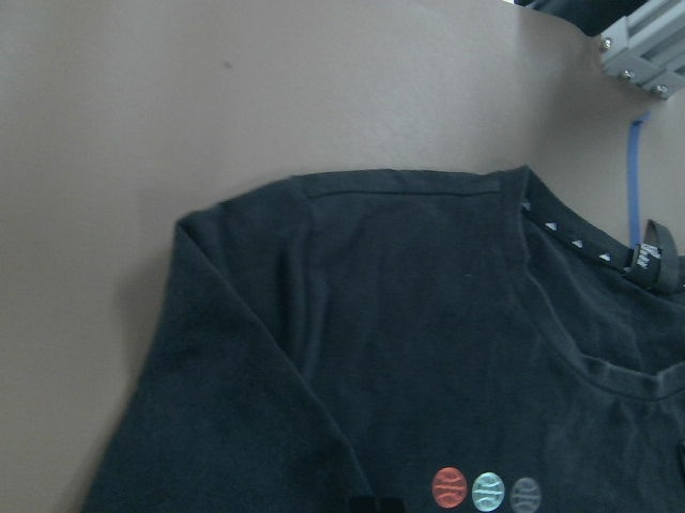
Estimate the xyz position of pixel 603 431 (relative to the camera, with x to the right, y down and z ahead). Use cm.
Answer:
(14.6, 9.7, 27.9)

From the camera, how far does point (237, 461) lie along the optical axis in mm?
204

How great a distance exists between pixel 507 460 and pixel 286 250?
156 mm

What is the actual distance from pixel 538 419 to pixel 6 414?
0.247 m

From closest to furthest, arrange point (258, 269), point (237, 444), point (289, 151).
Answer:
point (237, 444), point (258, 269), point (289, 151)

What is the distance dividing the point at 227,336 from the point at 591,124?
11.16 inches

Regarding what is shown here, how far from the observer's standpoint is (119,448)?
0.195m

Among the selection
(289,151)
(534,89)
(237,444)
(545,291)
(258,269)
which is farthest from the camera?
(534,89)

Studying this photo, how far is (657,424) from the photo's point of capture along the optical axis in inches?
11.55

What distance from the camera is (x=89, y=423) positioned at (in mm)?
196

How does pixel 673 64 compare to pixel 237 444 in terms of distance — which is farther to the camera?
pixel 673 64

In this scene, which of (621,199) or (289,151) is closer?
(289,151)

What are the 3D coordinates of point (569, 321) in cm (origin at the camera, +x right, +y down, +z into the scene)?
(13.2, 3.6, 29.1)

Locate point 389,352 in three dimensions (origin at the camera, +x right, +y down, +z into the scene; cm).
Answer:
(2.3, 4.6, 24.5)

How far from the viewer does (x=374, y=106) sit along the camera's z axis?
28.3 centimetres

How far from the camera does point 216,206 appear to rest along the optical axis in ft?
0.749

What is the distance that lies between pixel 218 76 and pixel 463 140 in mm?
145

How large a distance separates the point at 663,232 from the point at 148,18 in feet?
1.115

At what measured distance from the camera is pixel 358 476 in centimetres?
22.2

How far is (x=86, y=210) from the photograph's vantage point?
0.216m

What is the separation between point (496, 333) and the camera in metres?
0.270

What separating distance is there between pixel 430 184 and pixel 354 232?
0.186 ft

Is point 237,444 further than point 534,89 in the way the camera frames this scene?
No
